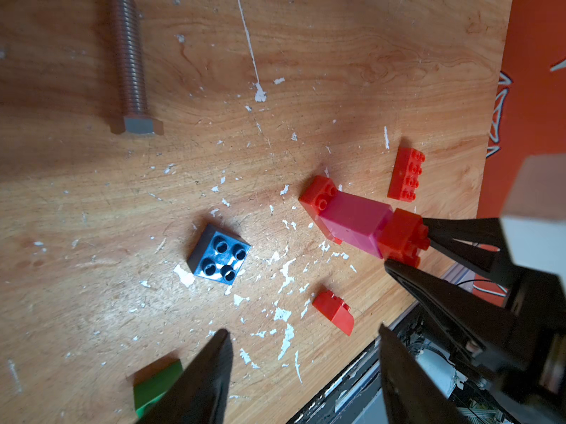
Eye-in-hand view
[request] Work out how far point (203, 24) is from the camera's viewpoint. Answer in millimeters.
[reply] Looks like 152mm.
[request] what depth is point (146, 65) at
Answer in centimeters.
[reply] I'd estimate 14.1cm.
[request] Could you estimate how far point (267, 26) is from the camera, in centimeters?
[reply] Looks like 17.4cm.
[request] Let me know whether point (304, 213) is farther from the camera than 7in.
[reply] Yes.
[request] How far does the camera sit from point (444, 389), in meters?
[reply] Approximately 0.507m.
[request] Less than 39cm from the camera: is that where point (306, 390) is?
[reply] Yes.
